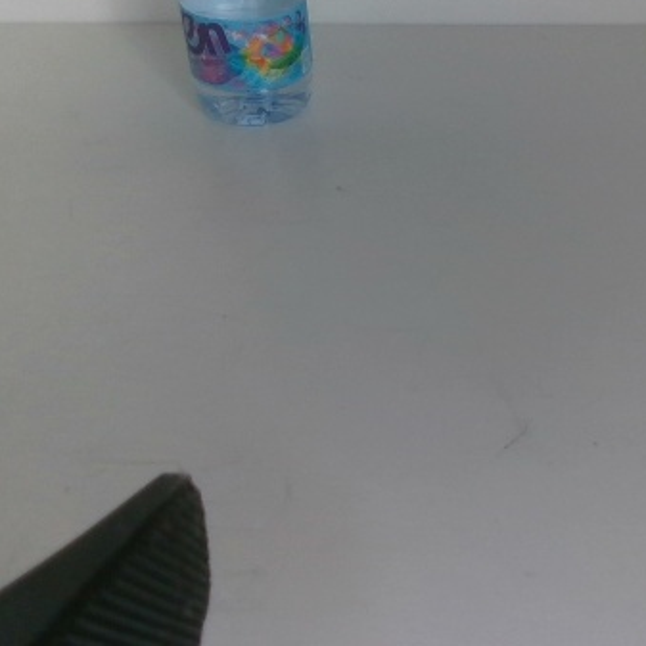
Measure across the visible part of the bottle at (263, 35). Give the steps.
Real size ≈ 6.6 cm
Edges: (186, 44), (310, 30)
Apparent size = √((310 − 186)² + (44 − 30)²) = 125 px
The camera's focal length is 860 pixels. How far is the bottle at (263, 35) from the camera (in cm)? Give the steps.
Depth = focal length × real size ÷ apparent size = 860 × 6.6 ÷ 125 = 45.4 cm
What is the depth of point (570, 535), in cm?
26.7
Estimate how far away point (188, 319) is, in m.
0.347
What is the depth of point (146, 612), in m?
0.097
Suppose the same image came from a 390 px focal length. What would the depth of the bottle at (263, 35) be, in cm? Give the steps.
Depth = focal length × real size ÷ apparent size = 390 × 6.6 ÷ 125 = 20.6 cm
